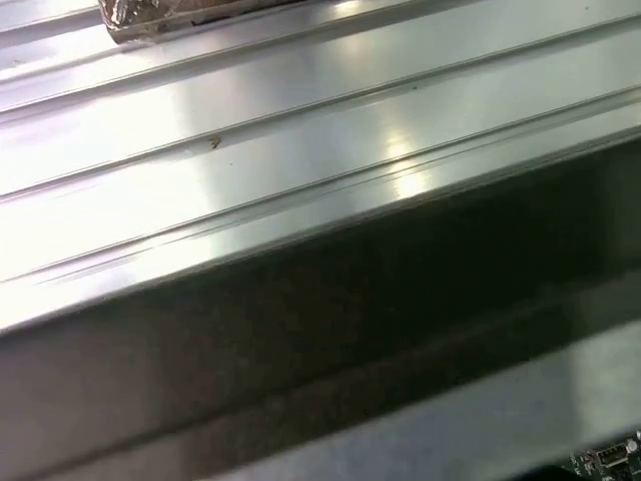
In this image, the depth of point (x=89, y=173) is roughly 191 millimetres.
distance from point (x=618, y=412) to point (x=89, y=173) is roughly 277 millimetres
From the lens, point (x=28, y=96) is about 193 millimetres away.
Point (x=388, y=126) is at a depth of 203 millimetres.
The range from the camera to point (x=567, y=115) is 208 millimetres.
